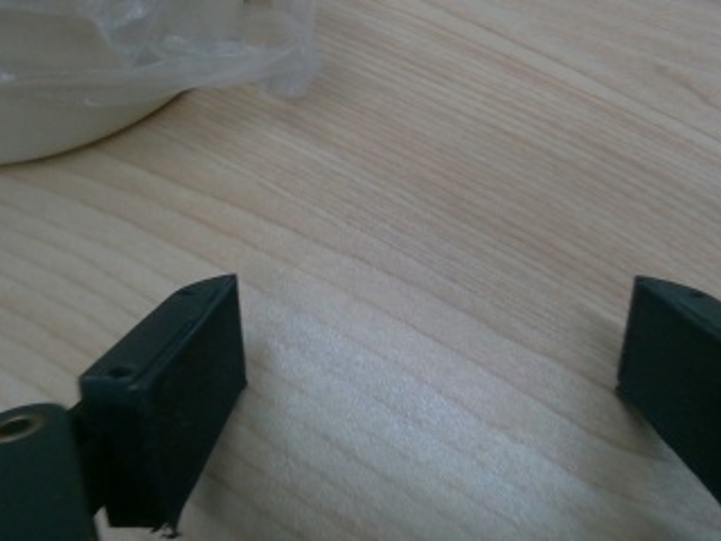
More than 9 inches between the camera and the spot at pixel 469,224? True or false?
False.

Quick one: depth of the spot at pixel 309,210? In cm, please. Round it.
Around 13 centimeters.

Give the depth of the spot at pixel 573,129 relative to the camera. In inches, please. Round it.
It's roughly 5 inches from the lens.

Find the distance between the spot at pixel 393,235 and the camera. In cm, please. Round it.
Maybe 13 centimeters.

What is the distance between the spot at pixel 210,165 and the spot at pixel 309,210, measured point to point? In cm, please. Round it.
My estimate is 3 centimeters.

